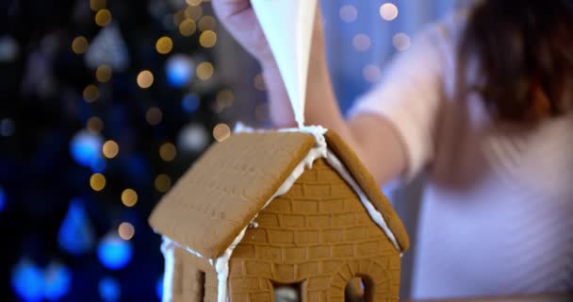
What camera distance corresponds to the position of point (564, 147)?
1.02m

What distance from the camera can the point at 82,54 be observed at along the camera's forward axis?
158 cm

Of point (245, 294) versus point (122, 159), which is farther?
point (122, 159)

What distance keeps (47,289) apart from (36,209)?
248 millimetres

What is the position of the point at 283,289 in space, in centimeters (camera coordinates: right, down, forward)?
(0, 11, 43)

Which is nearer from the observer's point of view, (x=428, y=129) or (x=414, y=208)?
(x=428, y=129)

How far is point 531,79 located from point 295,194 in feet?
2.56

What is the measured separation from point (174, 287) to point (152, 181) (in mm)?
1122

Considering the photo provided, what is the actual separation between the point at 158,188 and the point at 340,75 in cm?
90

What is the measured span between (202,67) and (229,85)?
0.14 metres

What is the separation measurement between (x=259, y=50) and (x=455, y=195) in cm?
73

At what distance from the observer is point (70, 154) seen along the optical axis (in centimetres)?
160

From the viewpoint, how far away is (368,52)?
2.11 m

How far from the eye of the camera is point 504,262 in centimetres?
104

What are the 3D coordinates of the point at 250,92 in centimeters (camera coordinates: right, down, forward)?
(-15, -24, 219)

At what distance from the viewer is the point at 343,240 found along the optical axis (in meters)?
0.43

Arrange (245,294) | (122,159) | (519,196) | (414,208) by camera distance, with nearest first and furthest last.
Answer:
(245,294) < (519,196) < (122,159) < (414,208)

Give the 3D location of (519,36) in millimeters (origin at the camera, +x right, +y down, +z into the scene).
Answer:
(446, -219, 1030)

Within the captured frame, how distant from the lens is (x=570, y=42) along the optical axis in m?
1.05

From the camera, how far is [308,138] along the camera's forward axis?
0.41 metres

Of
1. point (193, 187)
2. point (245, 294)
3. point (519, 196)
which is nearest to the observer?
point (245, 294)

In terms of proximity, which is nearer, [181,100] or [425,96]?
[425,96]

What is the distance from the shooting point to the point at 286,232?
0.41 meters
